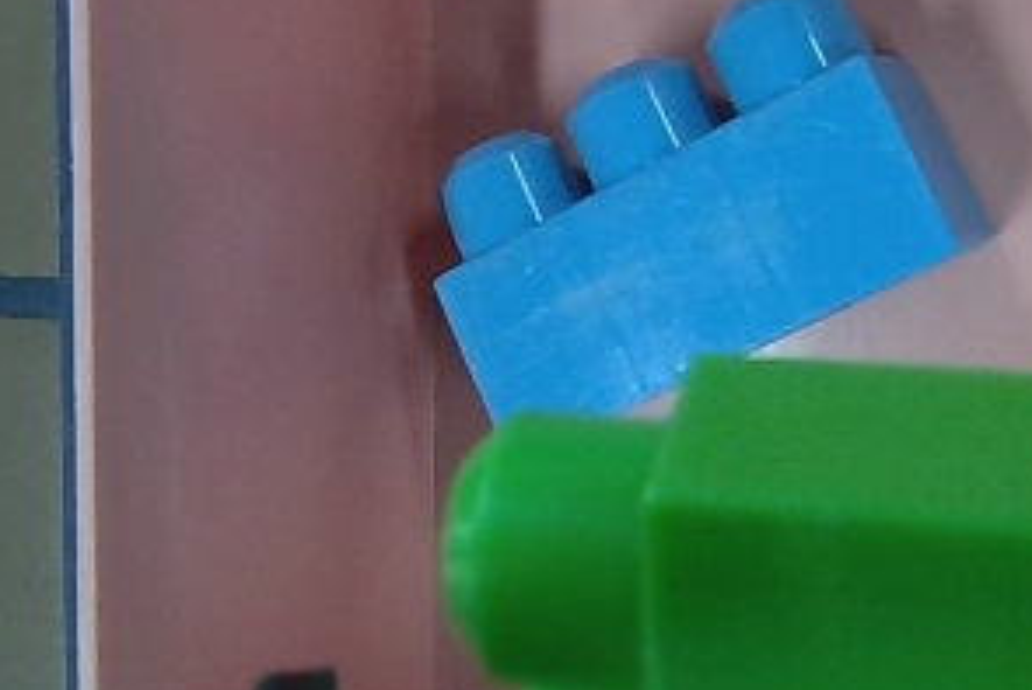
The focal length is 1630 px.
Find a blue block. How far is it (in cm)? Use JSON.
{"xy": [722, 236], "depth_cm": 28.5}
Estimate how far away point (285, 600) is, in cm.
30.3
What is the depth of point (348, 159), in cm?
32.4
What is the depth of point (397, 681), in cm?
33.2
